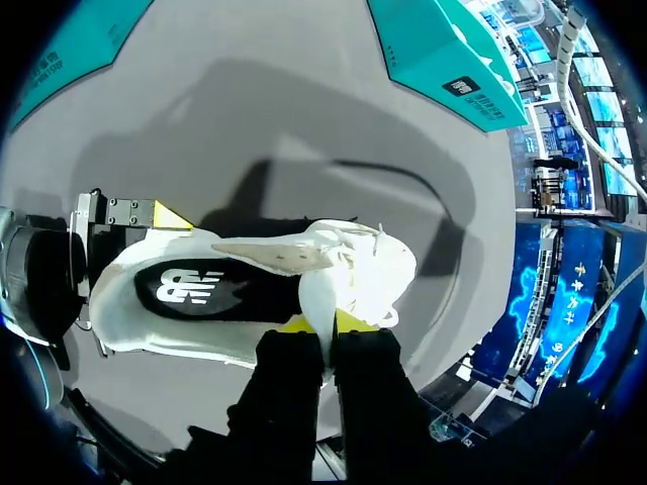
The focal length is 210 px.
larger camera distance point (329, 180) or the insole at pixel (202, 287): point (329, 180)
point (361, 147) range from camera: 0.25 m
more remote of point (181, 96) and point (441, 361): point (441, 361)
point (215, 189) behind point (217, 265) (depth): 0.03 m
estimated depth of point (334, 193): 0.23 m
